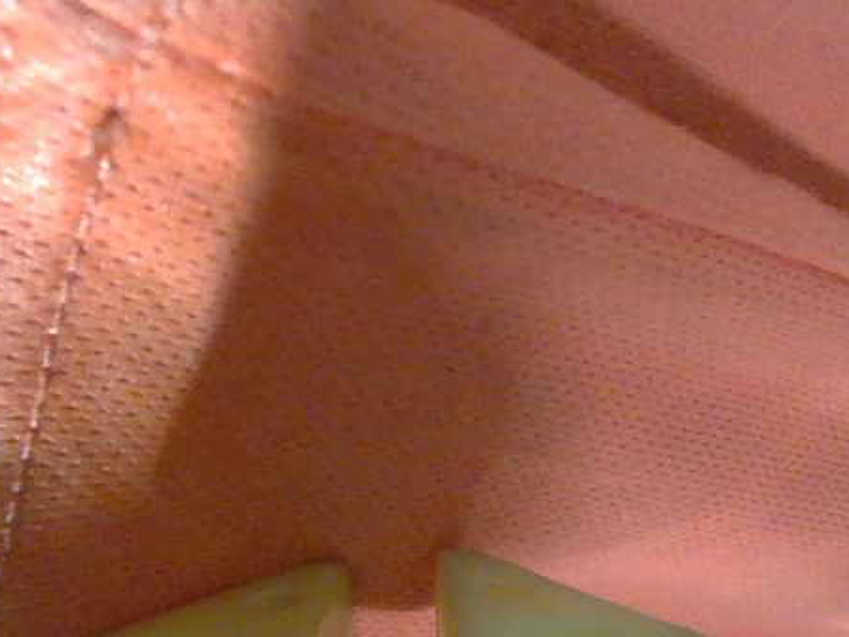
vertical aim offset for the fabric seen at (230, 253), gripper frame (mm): up: 46
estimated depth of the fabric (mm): 73
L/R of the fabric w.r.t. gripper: left
